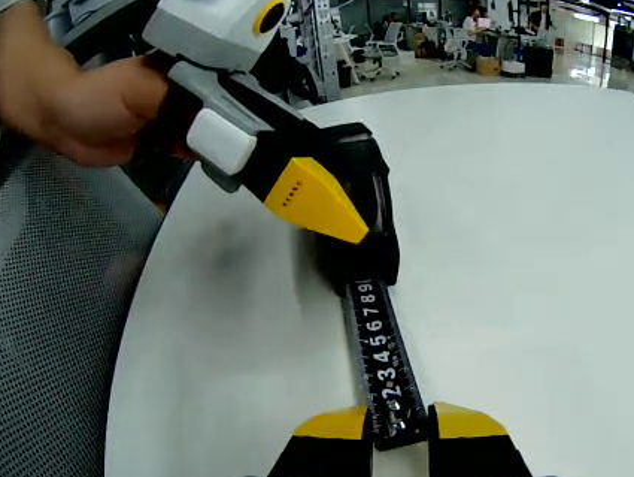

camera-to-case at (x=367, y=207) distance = 6.4 inches
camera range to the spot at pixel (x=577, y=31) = 125.7 inches
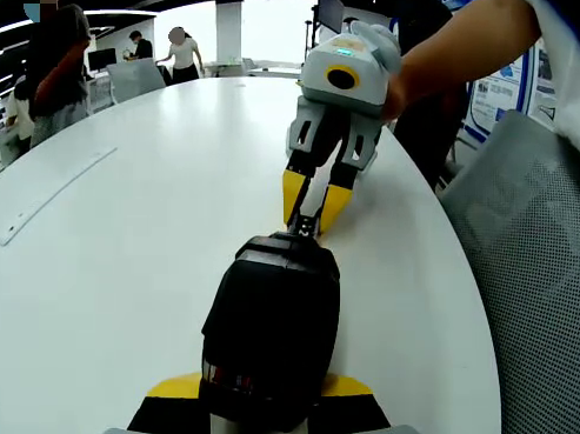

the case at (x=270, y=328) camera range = 2.9 inches
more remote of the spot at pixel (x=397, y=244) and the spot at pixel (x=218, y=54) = the spot at pixel (x=218, y=54)
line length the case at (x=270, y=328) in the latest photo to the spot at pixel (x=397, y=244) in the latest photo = 7.9 inches
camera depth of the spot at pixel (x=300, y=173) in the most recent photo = 9.0 inches
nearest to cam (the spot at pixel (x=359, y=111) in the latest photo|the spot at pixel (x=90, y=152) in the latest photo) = the spot at pixel (x=359, y=111) in the latest photo
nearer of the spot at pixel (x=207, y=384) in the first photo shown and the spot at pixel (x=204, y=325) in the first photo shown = the spot at pixel (x=207, y=384) in the first photo shown
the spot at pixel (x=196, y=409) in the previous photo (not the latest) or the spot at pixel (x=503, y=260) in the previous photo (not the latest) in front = the spot at pixel (x=196, y=409) in the previous photo (not the latest)
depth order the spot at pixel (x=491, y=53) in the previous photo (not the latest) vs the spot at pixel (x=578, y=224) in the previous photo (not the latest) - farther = the spot at pixel (x=491, y=53) in the previous photo (not the latest)
